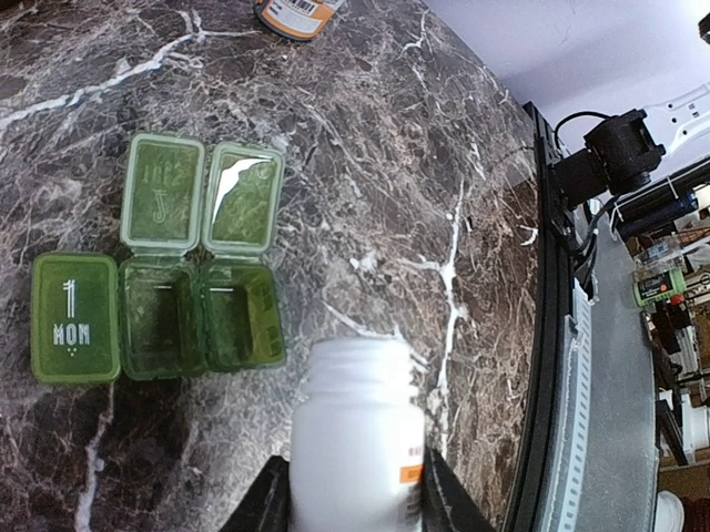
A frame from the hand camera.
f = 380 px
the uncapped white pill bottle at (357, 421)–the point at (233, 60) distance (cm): 20.8
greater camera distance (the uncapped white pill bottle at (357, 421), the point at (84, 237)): point at (84, 237)
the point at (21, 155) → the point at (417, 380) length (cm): 21.8
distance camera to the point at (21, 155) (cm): 11.2
